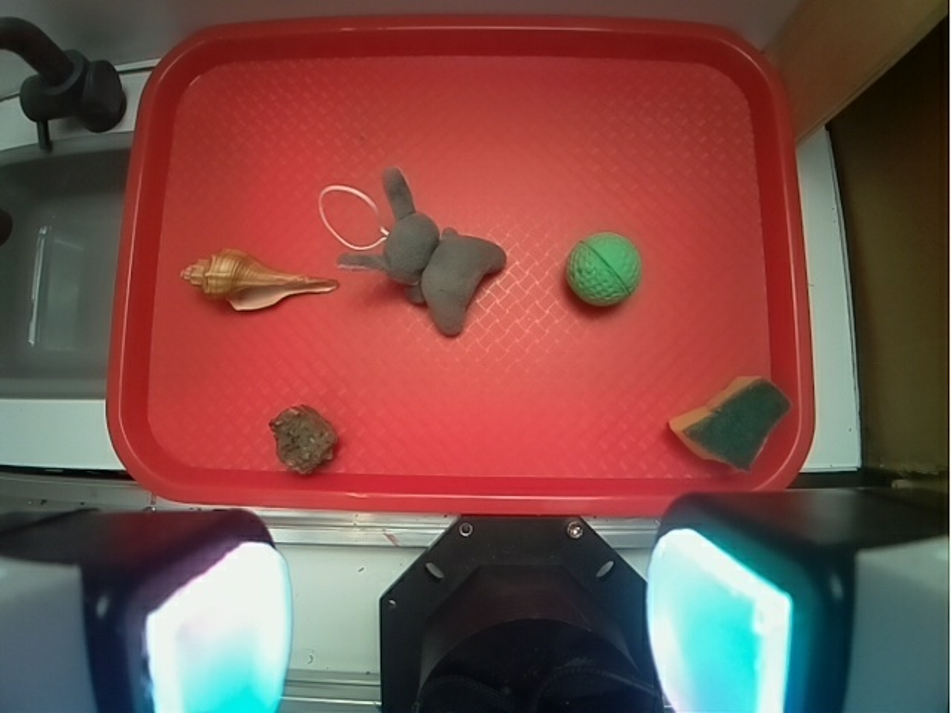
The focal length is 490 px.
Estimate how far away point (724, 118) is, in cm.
31.9
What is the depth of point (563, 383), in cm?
30.7
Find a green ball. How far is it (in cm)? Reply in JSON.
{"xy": [604, 269], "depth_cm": 28.8}
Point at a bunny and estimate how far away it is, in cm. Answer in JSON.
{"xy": [430, 263], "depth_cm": 29.6}
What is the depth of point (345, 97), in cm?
32.8
